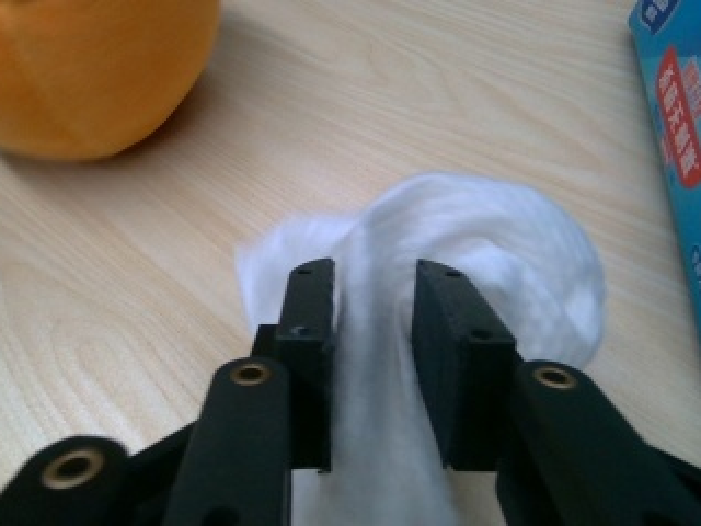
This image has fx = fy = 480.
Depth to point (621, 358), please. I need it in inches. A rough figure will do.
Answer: 5 in
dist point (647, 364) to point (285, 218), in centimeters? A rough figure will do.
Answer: 12 cm
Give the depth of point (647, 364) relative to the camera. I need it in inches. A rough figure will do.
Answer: 5 in
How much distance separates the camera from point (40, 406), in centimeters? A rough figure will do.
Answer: 14 cm
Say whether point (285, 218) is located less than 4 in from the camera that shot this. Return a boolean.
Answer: false
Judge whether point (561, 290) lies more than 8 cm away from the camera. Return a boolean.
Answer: true
